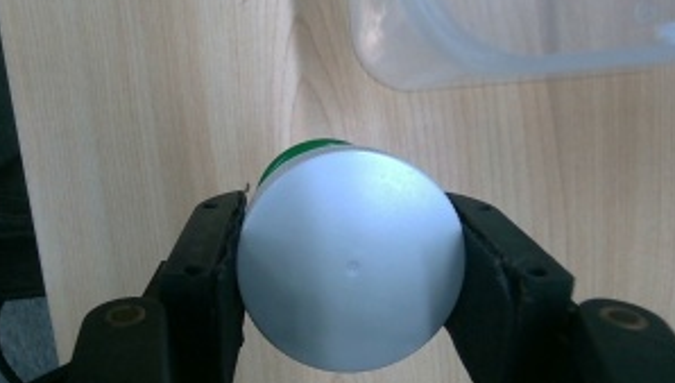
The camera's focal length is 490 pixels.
can see the small round can: YES
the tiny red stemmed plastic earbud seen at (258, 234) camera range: No tiny red stemmed plastic earbud in this image
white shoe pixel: Not in the image
